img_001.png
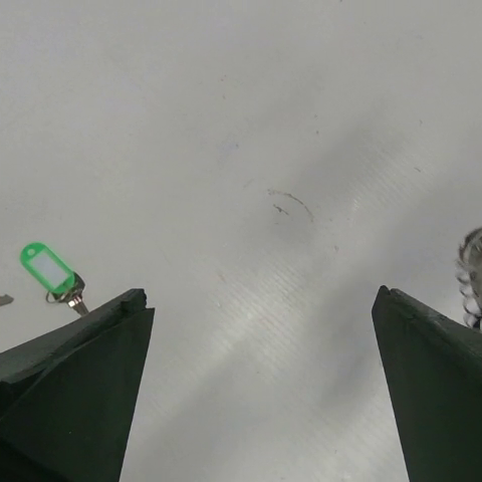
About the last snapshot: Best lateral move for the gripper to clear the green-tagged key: right.
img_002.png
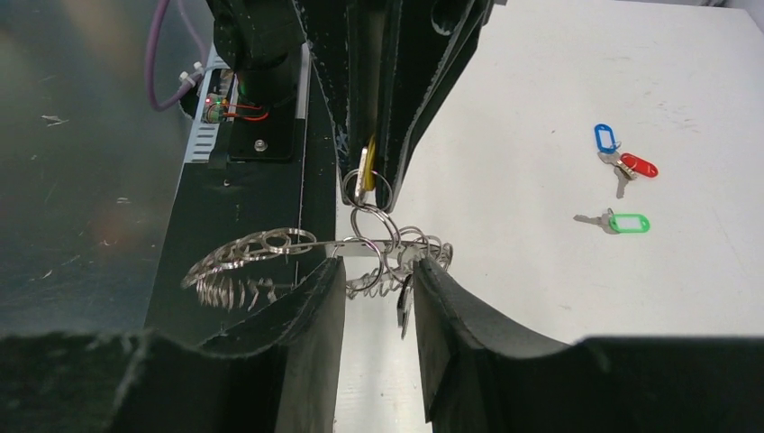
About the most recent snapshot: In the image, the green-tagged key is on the right.
